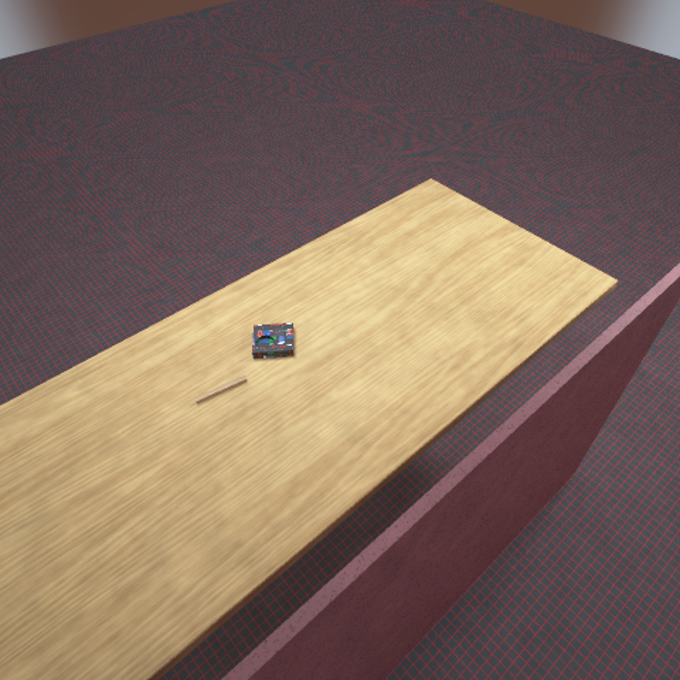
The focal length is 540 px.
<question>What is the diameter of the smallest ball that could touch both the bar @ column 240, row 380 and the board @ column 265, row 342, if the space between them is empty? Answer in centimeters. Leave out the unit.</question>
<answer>5.3</answer>
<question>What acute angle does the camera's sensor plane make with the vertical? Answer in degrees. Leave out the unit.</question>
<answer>48</answer>
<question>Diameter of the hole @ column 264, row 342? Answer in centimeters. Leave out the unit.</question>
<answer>4.0</answer>
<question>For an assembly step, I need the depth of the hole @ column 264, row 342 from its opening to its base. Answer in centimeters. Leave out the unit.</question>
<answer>0.9</answer>
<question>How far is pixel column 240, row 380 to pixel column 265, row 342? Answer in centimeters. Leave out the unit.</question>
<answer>11.1</answer>
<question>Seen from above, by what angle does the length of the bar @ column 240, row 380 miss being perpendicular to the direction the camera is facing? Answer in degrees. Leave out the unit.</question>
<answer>31</answer>
